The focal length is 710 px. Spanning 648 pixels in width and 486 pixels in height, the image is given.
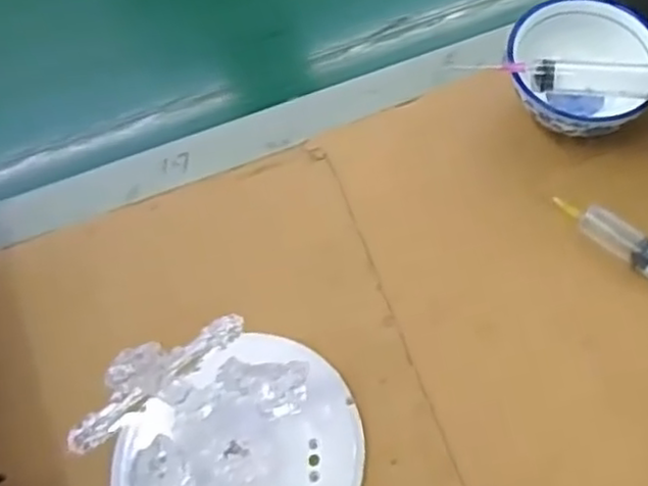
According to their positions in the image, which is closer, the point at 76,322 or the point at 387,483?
the point at 387,483

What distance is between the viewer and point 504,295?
1.344 feet

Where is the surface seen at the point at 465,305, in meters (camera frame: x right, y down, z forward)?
(0.085, 0.037, 0.414)

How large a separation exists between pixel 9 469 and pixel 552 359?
300 mm

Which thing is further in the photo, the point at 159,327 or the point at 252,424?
the point at 159,327

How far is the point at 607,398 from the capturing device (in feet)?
1.24

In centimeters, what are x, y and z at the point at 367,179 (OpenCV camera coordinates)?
(3.0, -4.2, 46.0)

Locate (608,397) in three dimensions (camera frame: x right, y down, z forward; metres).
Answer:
(0.157, 0.084, 0.378)

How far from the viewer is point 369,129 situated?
18.60 inches

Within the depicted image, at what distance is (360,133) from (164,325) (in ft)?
0.57

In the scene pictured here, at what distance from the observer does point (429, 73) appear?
49.2cm

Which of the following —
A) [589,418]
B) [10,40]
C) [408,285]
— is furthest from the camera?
[10,40]

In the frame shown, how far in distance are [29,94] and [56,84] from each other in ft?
0.16

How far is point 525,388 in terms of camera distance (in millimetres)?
390

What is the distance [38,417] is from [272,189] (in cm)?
18.7

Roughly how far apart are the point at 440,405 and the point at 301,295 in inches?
4.31

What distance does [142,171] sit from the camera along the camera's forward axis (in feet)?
1.61

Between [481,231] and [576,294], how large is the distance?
0.07 metres

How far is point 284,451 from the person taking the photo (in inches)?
15.45

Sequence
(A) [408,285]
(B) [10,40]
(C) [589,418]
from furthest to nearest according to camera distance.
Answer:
(B) [10,40]
(A) [408,285]
(C) [589,418]

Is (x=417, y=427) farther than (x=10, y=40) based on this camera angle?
No

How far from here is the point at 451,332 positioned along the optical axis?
0.41 m

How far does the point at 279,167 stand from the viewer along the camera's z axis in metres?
0.47
